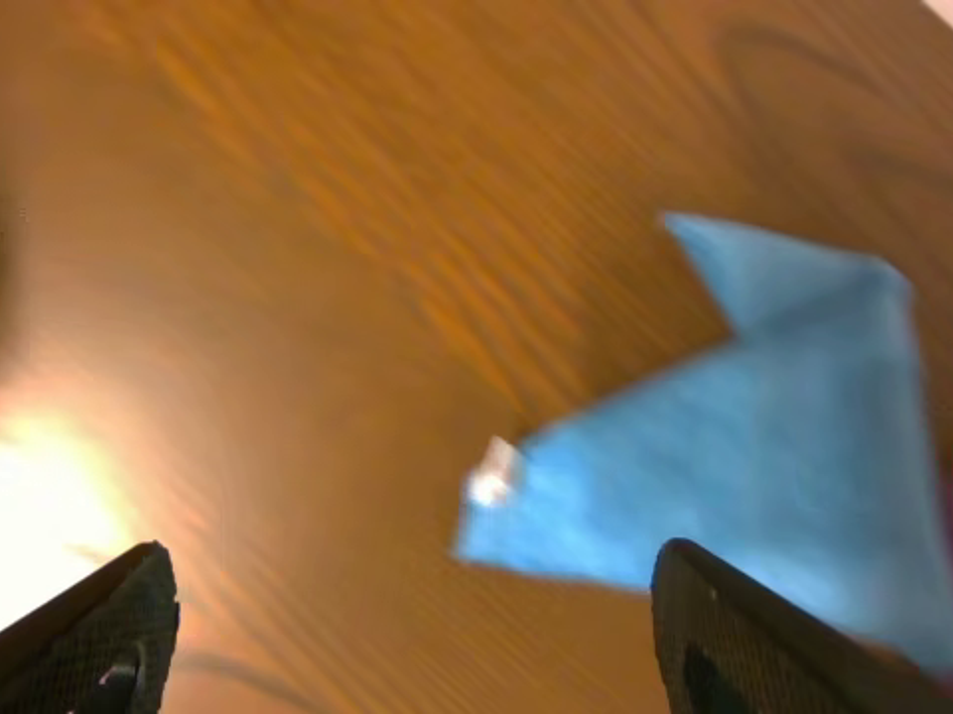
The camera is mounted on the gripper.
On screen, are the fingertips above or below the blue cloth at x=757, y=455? below
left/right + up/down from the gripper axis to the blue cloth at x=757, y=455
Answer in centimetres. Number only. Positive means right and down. (19.0, 12.4)
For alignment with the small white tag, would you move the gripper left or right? right
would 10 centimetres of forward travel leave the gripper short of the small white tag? yes
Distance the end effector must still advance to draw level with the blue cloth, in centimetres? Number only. 22.4
